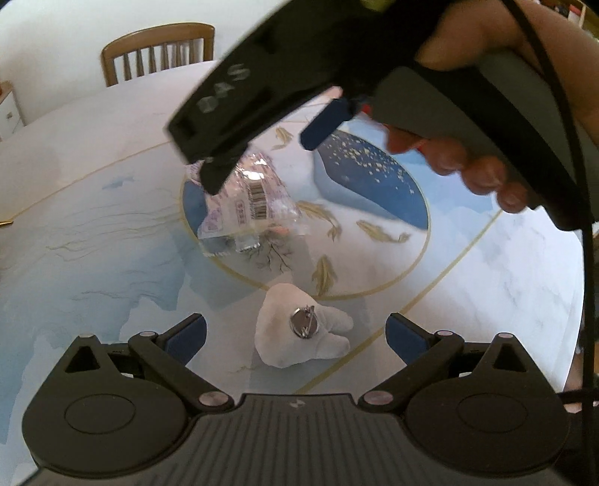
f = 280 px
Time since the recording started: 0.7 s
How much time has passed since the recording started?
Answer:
0.7 seconds have passed since the recording started.
From this vantage point, how far off is the packet located at (247, 206)? [centimetres] Return JSON.
Answer:
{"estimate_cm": 18.6}
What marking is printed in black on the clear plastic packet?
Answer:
A barcode
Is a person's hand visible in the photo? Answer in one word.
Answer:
Yes
Who's closer to the camera, the table located at (112, 243) or the white plush toy located at (300, 329)? Return JSON.
Answer:
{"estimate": "white plush toy"}
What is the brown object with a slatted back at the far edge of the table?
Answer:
It is a wooden chair.
